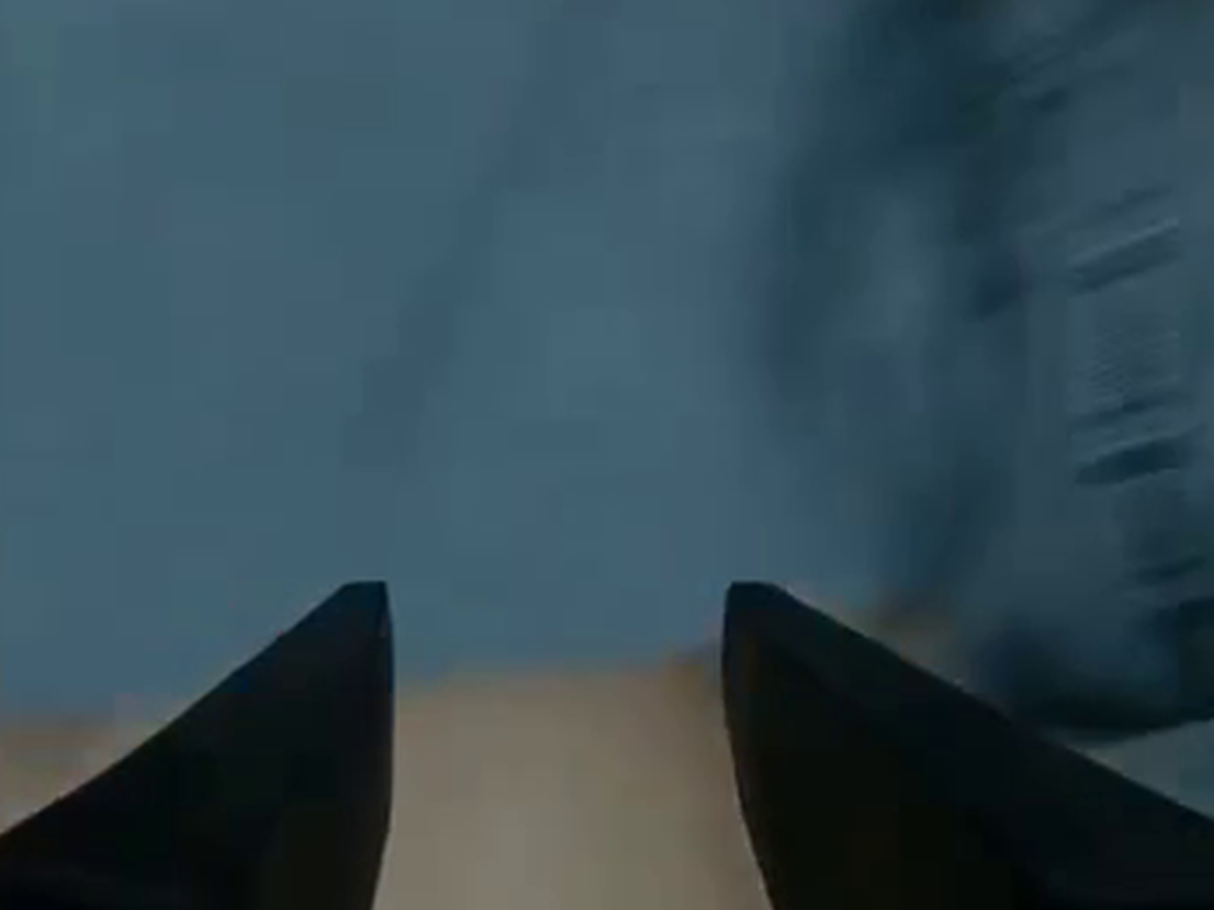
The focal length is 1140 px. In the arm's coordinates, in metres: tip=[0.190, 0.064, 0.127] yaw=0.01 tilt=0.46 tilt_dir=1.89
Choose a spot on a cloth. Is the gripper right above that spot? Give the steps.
Cloth: at (453, 253)
Where the gripper would land: (603, 568)
Gap right in the picture: about -0.032 m
Gap up in the picture: about 0.069 m
Picture right, in the arm's axes = (cos(yaw), sin(yaw)) = (cos(0.01), sin(0.01)) = (1.000, 0.010)
Picture up, in the arm's axes = (-sin(yaw), cos(yaw)) = (-0.010, 1.000)
Move = gap right * picture right + gap up * picture up = -0.032 * (1.000, 0.010) + 0.069 * (-0.010, 1.000) = (-0.033, 0.069) m
New position = tip + move = (0.190, 0.064) + (-0.033, 0.069) = (0.157, 0.133) m
Distance to move = sqrt((-0.033)^2 + 0.069^2) = 0.076 m
Lined up (within 0.02 m)? 0.076 >= 0.02, so no
